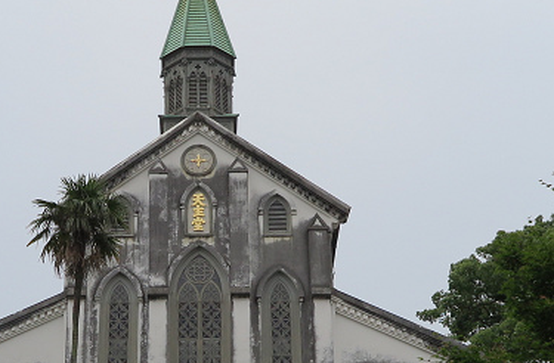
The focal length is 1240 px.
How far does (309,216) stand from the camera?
1383 inches

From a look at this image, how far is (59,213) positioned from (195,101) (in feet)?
60.0

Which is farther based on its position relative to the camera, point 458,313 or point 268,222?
point 458,313

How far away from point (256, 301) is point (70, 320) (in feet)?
16.7

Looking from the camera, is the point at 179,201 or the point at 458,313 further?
the point at 458,313

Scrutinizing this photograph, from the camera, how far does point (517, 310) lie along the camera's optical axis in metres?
16.2

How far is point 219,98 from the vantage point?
43812 millimetres

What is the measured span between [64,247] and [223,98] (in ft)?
62.6

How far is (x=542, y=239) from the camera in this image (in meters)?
17.4

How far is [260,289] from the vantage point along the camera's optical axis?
33795 millimetres

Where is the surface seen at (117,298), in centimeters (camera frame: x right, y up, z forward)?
(-439, -323, 3374)

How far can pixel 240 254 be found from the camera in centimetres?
3396

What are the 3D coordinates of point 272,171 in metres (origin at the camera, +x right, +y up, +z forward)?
(-0.13, 0.27, 35.59)

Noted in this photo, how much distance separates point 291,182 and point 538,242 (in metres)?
19.0

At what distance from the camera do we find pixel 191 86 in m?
43.7

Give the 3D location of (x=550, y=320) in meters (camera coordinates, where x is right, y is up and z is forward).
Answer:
(3.41, -1.75, 15.70)

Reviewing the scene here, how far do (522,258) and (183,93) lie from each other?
91.7 feet

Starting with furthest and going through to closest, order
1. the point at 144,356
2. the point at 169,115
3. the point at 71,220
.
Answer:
the point at 169,115 > the point at 144,356 > the point at 71,220

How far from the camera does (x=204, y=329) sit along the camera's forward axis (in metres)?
33.3

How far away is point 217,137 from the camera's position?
35.9 m

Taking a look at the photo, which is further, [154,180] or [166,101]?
[166,101]

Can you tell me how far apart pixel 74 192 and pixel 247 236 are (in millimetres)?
9460

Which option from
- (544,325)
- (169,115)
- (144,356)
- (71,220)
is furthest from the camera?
(169,115)
